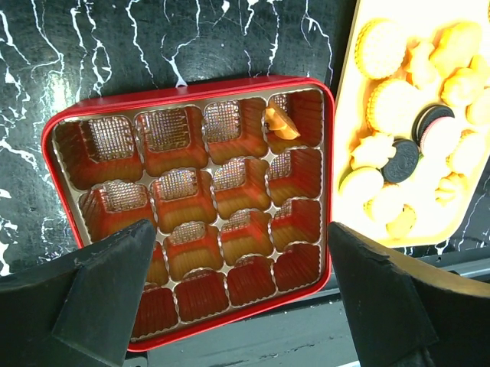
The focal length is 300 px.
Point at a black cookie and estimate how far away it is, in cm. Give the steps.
Location: (400, 166)
Edge pixels: (391, 182), (411, 140)
Apparent span = √((411 - 391)² + (182 - 140)²) = 47 px
Actual span ≈ 4.5 cm
Distance from the camera = focal length × actual span / apparent span = 300 × 4.5 / 47 = 28.7 cm
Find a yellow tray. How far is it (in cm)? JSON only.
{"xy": [423, 17], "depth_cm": 26.3}
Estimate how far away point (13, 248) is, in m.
0.23
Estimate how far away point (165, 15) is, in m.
0.20
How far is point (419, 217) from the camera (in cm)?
36.0
